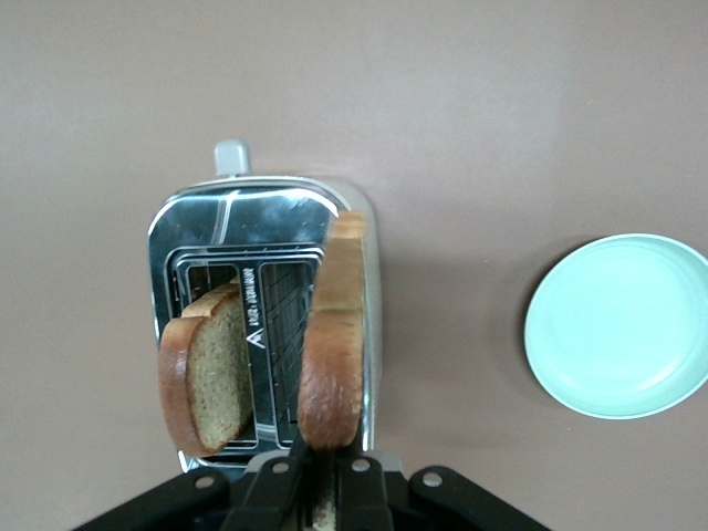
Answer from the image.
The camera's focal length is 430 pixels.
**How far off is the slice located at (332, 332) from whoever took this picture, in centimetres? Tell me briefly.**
About 12.6 centimetres from the camera.

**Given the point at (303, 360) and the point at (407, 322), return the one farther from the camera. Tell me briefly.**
Farther: the point at (407, 322)

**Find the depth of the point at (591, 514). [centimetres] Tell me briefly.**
50.3 centimetres from the camera.

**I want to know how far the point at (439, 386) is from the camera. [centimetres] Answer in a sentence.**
The depth is 48.8 centimetres.

